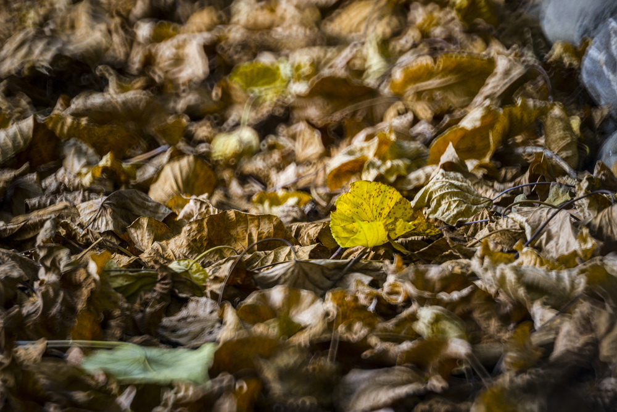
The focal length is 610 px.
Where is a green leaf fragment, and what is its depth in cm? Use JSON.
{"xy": [152, 364], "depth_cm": 26.7}
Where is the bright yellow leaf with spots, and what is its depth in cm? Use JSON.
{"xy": [374, 216], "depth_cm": 34.9}
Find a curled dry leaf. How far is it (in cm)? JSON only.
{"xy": [223, 235], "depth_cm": 38.0}
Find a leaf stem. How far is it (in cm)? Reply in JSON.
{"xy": [524, 186], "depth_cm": 38.5}
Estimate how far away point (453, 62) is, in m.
0.488
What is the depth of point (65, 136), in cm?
50.9
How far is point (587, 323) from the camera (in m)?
0.247
